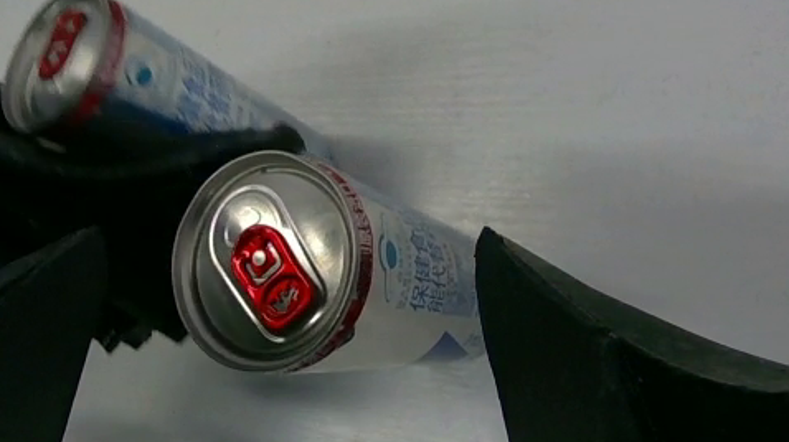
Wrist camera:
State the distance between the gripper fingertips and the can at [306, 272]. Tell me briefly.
Estimated at 0.9 cm.
